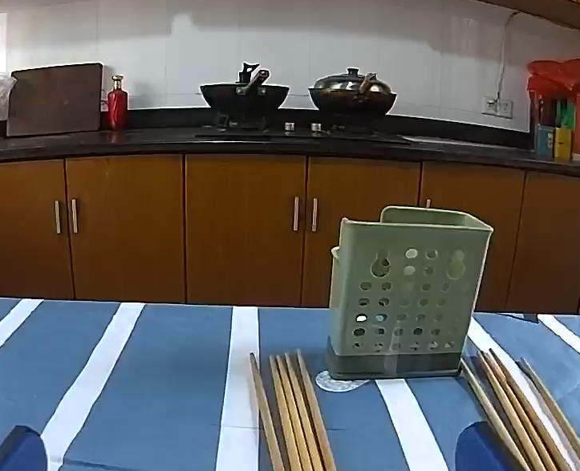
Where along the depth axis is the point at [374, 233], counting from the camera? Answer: The point at [374, 233] sits about 38.3 centimeters away.
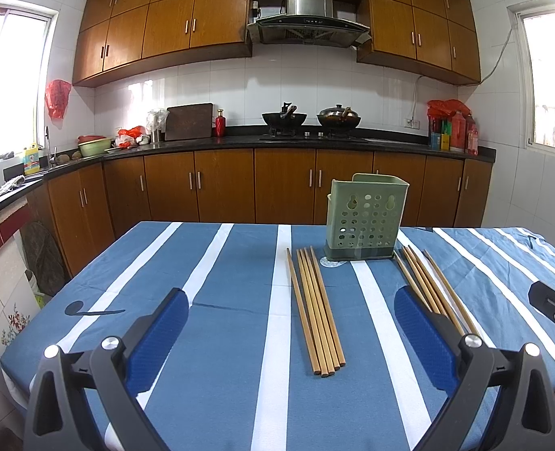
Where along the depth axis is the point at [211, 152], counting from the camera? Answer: The point at [211, 152] sits about 143.2 centimeters away.
